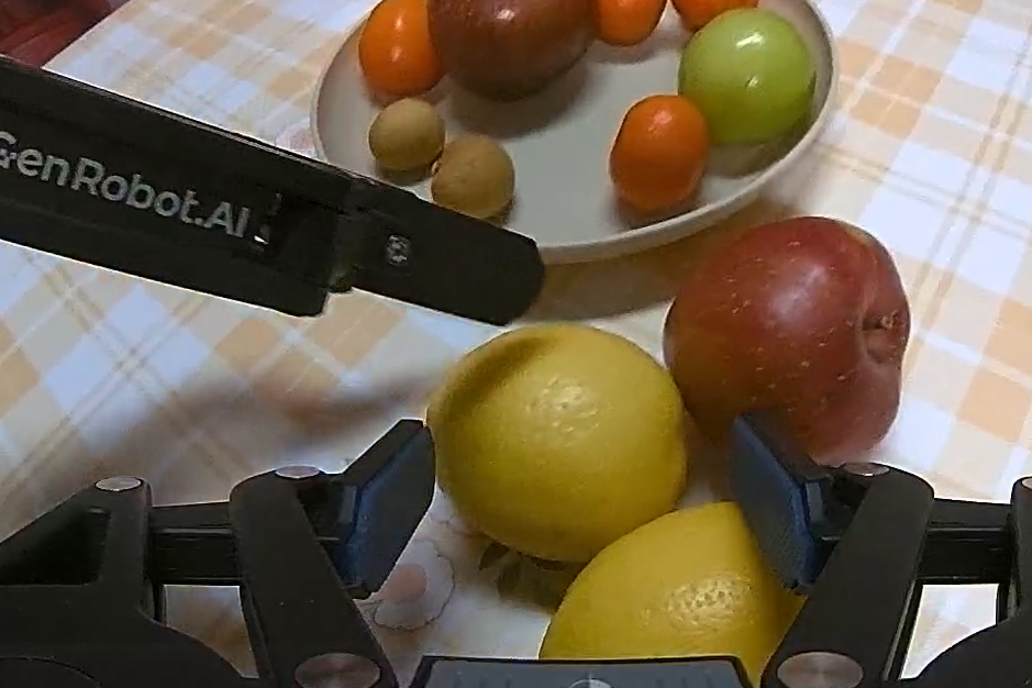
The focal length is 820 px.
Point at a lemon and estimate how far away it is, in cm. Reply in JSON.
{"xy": [559, 428], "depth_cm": 16.7}
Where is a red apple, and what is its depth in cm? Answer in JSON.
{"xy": [791, 319], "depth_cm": 17.5}
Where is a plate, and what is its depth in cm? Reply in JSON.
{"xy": [559, 135], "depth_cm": 30.3}
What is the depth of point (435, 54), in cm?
31.7
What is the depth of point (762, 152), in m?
0.27
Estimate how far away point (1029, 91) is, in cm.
30.1
